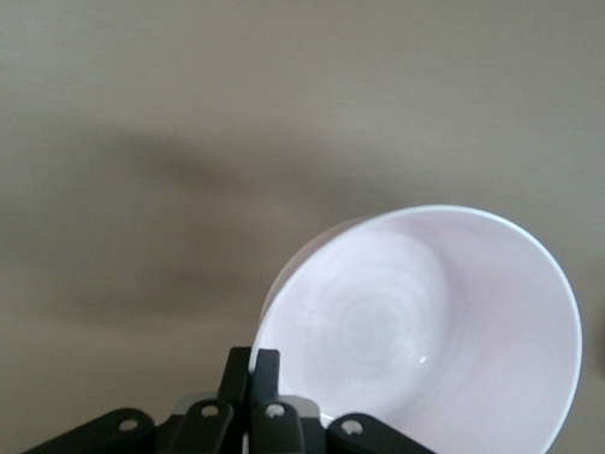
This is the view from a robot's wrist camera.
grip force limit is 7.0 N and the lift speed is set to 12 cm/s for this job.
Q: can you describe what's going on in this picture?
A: a black gripper is at the bottom of the view, with its fingers at the rim of a round, pale container that has a smooth, empty inside. behind it is a plain beige-grey surface with a soft, blurry shadow on the left.
Q: Please estimate how far the point at column 482, row 230 lies from the pink bowl at column 423, row 340. Use a full sentence.
A: The distance from the point at column 482, row 230 to the pink bowl at column 423, row 340 is 5.8 cm.
Q: Is the pink bowl at column 423, row 340 less than 10 cm away from where the picture was taken? (Y/N)
A: N
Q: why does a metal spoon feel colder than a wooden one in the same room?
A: metal conducts heat away from your hand faster than wood does.
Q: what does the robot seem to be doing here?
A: it looks like it's gripping a pale bowl or cup by the rim, maybe to pick it up or put it down.
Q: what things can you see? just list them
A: black gripper, pale bowl or cup, plain beige-grey surface
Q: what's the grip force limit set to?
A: 7.0 N
